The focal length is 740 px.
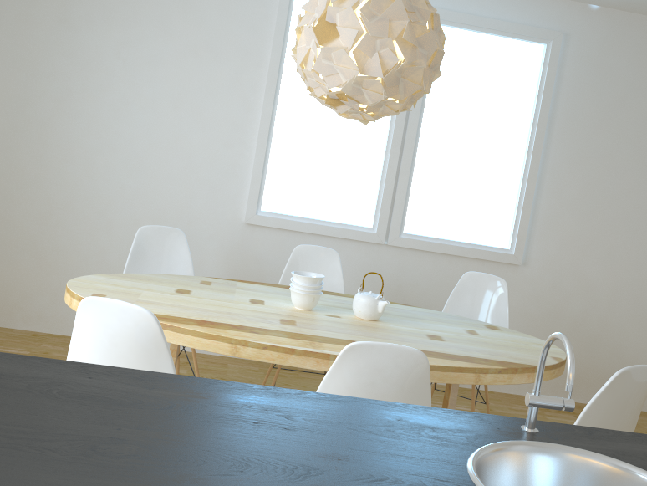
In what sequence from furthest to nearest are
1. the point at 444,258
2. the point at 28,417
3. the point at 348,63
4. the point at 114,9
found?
the point at 444,258, the point at 114,9, the point at 348,63, the point at 28,417

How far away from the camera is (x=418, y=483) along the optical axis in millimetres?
1159

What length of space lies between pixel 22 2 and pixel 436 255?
10.1 feet

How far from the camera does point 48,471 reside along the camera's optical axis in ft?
3.33

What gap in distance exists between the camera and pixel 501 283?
4.19m

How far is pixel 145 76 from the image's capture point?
15.3ft

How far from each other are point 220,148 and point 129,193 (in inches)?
25.3

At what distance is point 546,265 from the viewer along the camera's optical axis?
16.6 feet

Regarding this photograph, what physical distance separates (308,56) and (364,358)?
4.34 feet

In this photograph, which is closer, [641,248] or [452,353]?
[452,353]

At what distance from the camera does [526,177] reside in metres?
4.92

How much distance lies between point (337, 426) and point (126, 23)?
154 inches

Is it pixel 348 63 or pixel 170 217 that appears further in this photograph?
pixel 170 217

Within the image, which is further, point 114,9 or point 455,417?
point 114,9

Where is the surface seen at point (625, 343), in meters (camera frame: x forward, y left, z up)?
(5.17, -2.12, -0.70)

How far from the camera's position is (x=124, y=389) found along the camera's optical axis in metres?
1.36

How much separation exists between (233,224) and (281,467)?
12.4 feet

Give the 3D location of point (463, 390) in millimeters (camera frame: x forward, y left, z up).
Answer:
(5058, -951, -996)

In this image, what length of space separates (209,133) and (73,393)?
3593 millimetres

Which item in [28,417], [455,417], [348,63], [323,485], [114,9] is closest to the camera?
[323,485]

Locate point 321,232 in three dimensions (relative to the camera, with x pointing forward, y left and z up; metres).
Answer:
(4.85, 0.01, 0.07)

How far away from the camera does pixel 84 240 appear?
188 inches

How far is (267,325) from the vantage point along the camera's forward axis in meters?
2.92
